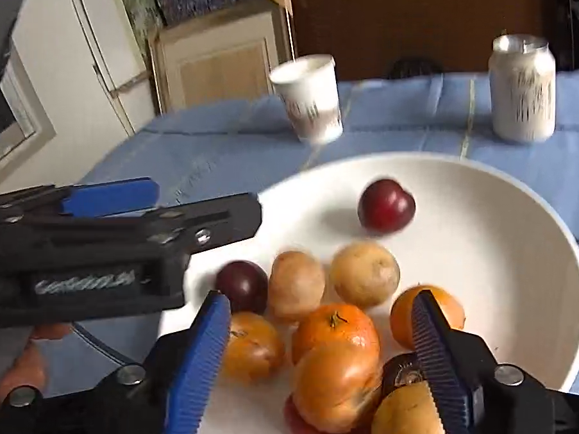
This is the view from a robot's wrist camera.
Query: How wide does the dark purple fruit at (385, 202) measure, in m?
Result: 0.037 metres
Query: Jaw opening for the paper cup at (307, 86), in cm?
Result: It's about 5.8 centimetres across.
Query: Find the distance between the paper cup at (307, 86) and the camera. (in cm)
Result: I'd estimate 39.9 centimetres.
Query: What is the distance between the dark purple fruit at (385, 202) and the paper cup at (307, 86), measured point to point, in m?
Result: Looks like 0.187 metres.
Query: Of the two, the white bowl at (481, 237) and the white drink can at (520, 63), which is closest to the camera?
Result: It's the white bowl.
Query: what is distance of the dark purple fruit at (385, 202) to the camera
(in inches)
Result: Close to 10.5 inches.
